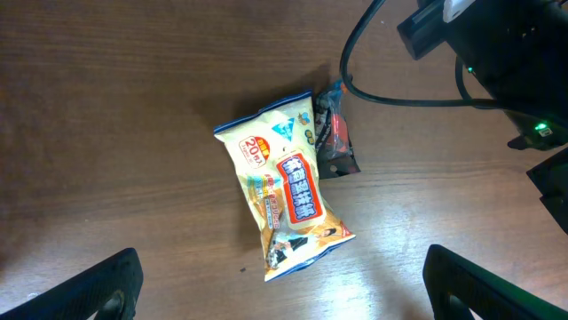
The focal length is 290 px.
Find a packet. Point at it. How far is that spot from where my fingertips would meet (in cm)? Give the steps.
Where the fingertips would meet: at (282, 262), depth ≈ 9.5 cm
Packet: at (334, 148), depth ≈ 38.1 cm
Forward = object depth − fingertip depth = 38.1 − 9.5 = 28.6 cm
Right of the fingertips ≈ 6.6 cm
Down from the fingertips ≈ -5.1 cm
Straight-line distance = √(forward² + right² + down²) = √(28.6² + 6.6² + (-5.1)²) = 29.8 cm
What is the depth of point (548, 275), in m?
0.567
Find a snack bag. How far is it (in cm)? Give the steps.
Location: (269, 138)
Edge pixels: (261, 109), (314, 261)
Apparent size = √((314 − 261)² + (261 − 109)²) = 161 px
Actual size ≈ 20.8 cm
Depth = focal length × actual size / apparent size = 290 × 20.8 / 161 = 37.5 cm
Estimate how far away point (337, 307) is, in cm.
45.2
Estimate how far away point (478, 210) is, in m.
0.501
